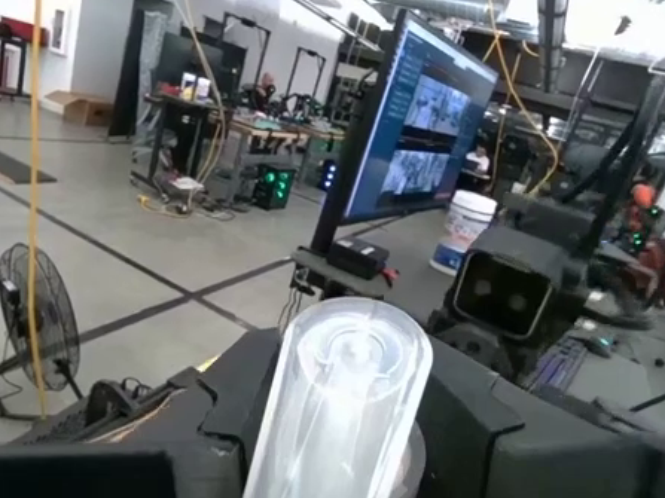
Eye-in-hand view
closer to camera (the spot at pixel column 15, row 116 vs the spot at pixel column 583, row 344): The spot at pixel column 583, row 344
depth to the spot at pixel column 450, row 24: 536 centimetres
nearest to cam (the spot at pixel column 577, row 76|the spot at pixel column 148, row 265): The spot at pixel column 148, row 265
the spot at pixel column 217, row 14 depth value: 553 centimetres
